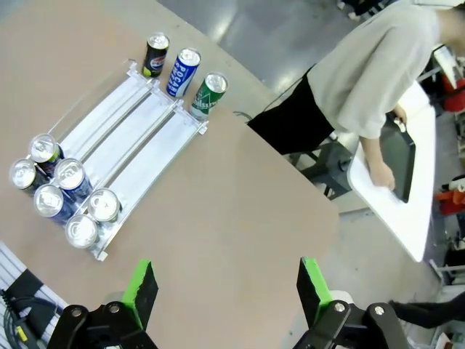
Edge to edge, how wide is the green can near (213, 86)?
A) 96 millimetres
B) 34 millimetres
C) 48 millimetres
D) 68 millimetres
C) 48 millimetres
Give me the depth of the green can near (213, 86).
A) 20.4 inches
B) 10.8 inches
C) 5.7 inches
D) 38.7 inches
A) 20.4 inches
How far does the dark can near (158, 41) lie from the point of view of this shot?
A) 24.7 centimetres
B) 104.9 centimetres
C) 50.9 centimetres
C) 50.9 centimetres
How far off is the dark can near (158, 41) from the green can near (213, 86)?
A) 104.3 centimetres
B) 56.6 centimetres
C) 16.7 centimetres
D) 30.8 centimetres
C) 16.7 centimetres
